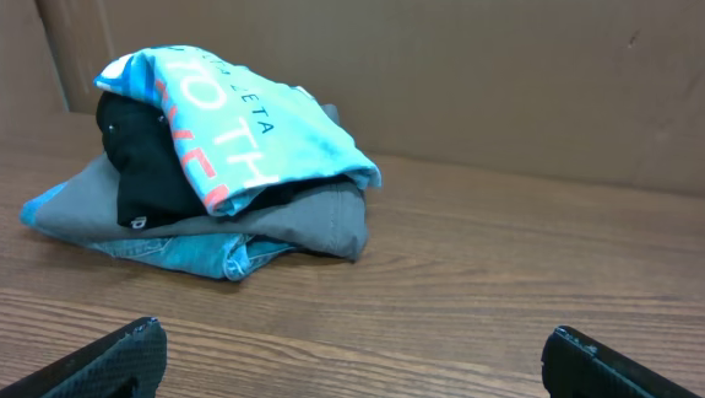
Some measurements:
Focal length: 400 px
**Estimate depth: the point at 101,334. Use millimetres. Return JSON.**
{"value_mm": 288}

**Estimate depth: the point at 557,106. Use millimetres. Return JSON.**
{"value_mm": 542}

**Estimate depth: the point at 59,173. Use millimetres. Return JSON.**
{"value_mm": 479}

**Estimate depth: the point at 611,159. Use millimetres. Return JSON.**
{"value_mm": 575}

**Estimate depth: the point at 384,213. Use millimetres. Return JSON.**
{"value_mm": 467}

**Estimate depth: the point at 543,21. Use millimetres. Return JSON.**
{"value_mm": 486}

**What is the true 3D distance from the point at 543,21 to the point at 59,173, in millimetres? Return JSON.**
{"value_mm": 618}

**How far off is the point at 464,393 from whoever took this picture, in millimetres? Return JSON.**
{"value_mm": 272}

